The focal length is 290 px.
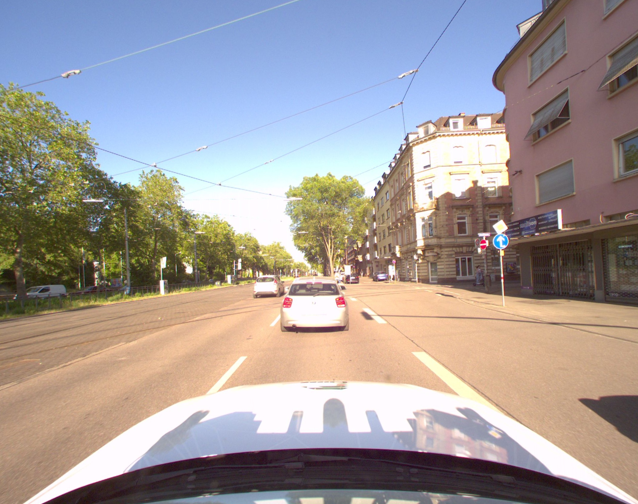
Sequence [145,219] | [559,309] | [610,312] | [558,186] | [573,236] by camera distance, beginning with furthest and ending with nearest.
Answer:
1. [145,219]
2. [558,186]
3. [573,236]
4. [559,309]
5. [610,312]

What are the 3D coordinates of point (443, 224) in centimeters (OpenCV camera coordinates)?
(1302, -277, 3077)

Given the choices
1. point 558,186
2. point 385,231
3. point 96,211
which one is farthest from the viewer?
point 385,231

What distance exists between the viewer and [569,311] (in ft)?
31.3

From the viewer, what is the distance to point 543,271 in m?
15.0

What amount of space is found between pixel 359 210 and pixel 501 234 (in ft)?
111

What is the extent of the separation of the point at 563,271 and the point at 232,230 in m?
75.0

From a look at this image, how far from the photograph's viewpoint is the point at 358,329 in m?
7.56

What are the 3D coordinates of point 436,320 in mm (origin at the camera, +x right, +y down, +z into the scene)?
(3579, 2063, 8810)

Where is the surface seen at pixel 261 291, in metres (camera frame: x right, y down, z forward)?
(-3.46, 2.38, 17.68)

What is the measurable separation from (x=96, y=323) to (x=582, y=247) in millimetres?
19951

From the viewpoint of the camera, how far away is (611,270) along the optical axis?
36.9 feet

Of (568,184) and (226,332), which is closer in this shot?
(226,332)

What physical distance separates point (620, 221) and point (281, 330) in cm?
1135

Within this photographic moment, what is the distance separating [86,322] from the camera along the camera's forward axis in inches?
405

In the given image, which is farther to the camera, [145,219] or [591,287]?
[145,219]

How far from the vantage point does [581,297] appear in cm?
1261

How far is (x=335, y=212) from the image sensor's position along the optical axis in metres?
44.3

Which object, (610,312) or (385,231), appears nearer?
(610,312)

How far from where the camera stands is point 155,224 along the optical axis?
43.2 m

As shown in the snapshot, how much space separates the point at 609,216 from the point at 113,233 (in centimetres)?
4193

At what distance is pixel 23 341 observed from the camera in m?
7.44

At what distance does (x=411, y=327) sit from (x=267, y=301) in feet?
32.3
